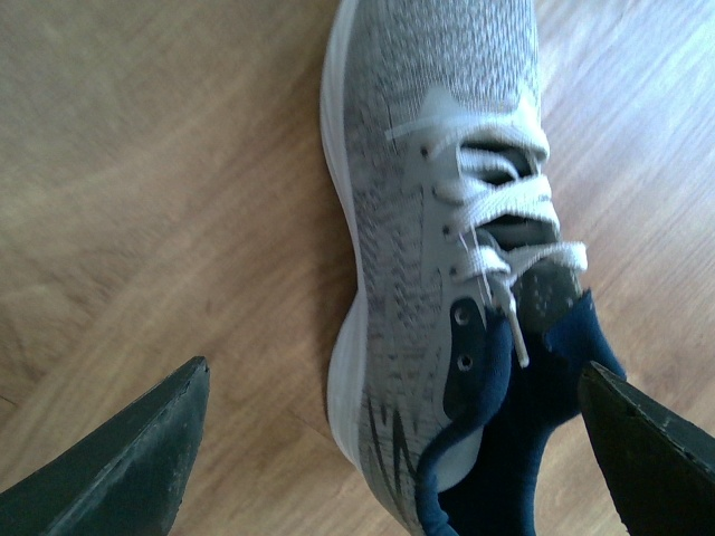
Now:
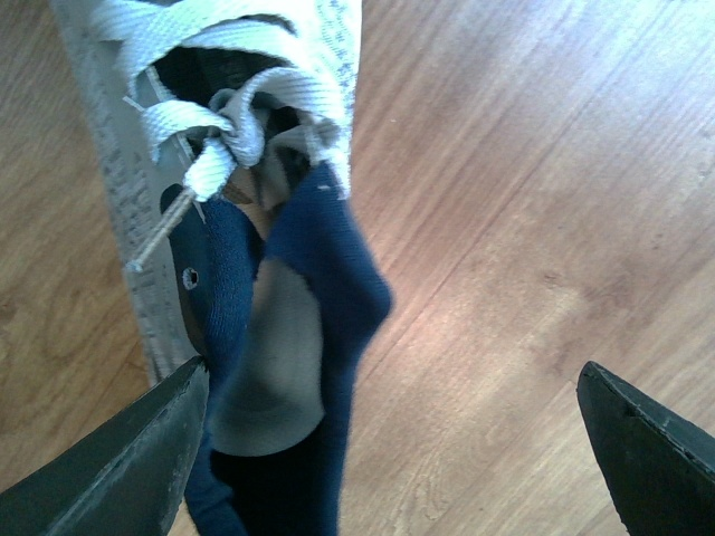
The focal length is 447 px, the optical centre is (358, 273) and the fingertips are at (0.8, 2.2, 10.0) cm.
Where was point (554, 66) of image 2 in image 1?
[636, 205]
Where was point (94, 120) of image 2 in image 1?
[397, 238]
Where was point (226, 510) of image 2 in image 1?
[449, 529]
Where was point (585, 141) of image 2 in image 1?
[653, 260]
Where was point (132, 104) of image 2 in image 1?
[462, 242]
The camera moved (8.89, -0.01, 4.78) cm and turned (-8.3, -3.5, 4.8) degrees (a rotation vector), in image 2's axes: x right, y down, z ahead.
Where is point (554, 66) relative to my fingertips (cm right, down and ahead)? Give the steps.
In image 1: (636, 205)
Lens distortion: small
Without the rotation = (636, 205) rotated by (8.3, 3.5, -4.8) degrees = (677, 106)
Parallax in x = 677 - 554 = 123 px
Pixels from centre = 677 - 358 = 319 px
Depth = (focal length · move right - pixels from centre · move ahead) / parallax = (447 · 8.89 - 319 · 4.78) / 123 = (3973.83 - 1524.82) / 123 = 2449.01 / 123 = 19.9 cm
Right of the camera ≈ 8.9 cm
Down from the camera ≈ -9.3 cm
From the fingertips = (right, down, depth) - fingertips = (8.9, -9.3, 19.9) - (0.8, 2.2, 10.0) = (8.1, -11.5, 9.9) cm
Is that point where the fingertips would close? no
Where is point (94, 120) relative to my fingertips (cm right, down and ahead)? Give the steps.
In image 1: (397, 238)
Lens distortion: small
Without the rotation = (397, 238) rotated by (8.3, 3.5, -4.8) degrees = (420, 167)
Parallax in x = 420 - 94 = 326 px
Pixels from centre = 420 - 358 = 62 px
Depth = (focal length · move right - pixels from centre · move ahead) / parallax = (447 · 8.89 - 62 · 4.78) / 326 = (3973.83 - 296.36) / 326 = 3677.47 / 326 = 11.3 cm
Right of the camera = (x - centre x) · depth / focal length = (94 - 358) · 11.3 / 447 = -6.7 cm
Down from the camera = (y - centre y) · depth / focal length = (120 - 273) · 11.3 / 447 = -3.9 cm
From the fingertips = (right, down, depth) - fingertips = (-6.7, -3.9, 11.3) - (0.8, 2.2, 10.0) = (-7.5, -6.1, 1.3) cm
Is that point where the fingertips would close? no
